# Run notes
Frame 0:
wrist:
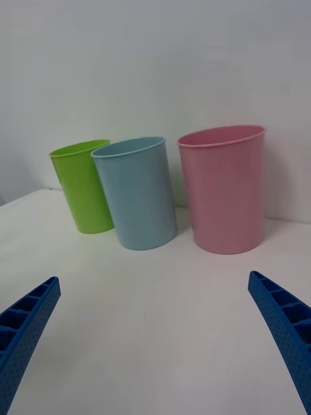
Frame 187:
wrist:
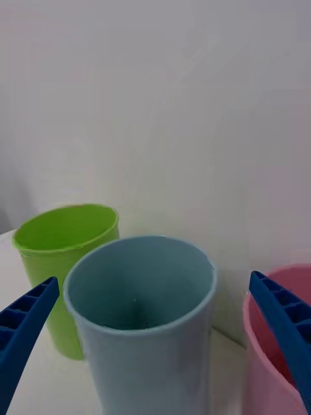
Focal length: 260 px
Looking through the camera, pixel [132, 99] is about 0.417 m away.
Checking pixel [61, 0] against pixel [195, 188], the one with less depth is pixel [195, 188].
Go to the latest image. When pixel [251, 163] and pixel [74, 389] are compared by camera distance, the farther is pixel [74, 389].
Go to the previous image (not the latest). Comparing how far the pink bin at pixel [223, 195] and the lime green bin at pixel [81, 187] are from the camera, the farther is the lime green bin.
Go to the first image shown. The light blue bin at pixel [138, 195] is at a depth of 0.523 m.
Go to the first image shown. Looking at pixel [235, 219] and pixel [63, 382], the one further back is pixel [235, 219].
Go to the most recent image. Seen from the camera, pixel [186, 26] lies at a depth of 0.307 m.
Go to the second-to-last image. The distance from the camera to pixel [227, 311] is 0.384 m.
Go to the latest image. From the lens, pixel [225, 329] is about 0.455 m away.
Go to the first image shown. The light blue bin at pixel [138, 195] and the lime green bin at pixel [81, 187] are 0.193 m apart.
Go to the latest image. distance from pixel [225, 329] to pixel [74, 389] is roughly 0.268 m
